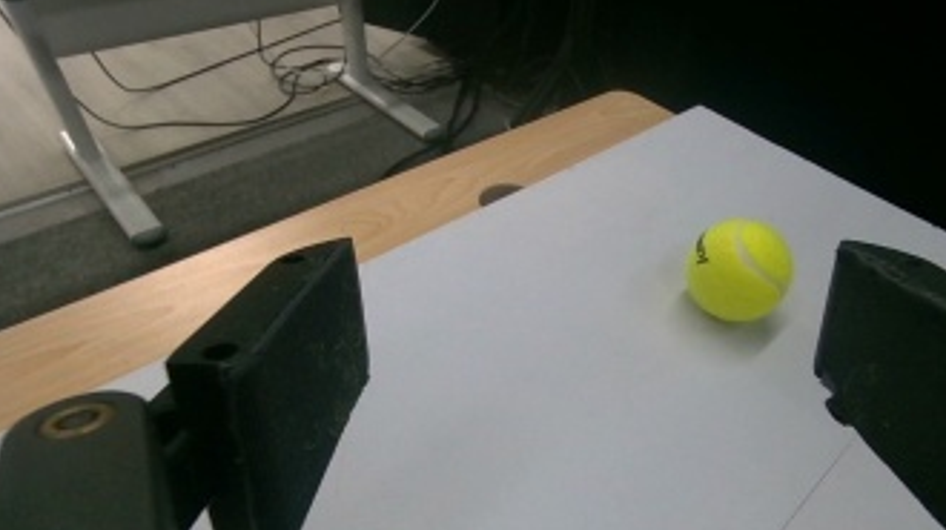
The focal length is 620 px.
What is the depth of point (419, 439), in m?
0.328
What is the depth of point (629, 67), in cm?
156.8
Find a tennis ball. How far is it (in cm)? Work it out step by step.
Position in the image: (741, 259)
Endpoints: (686, 269), (792, 269)
Apparent size = 792 - 686 = 106 px
Physical size ~ 6.4 cm
Distance from the camera = focal length * physical size / apparent size = 620 * 6.4 / 106 = 37.4 cm
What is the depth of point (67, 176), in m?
1.545
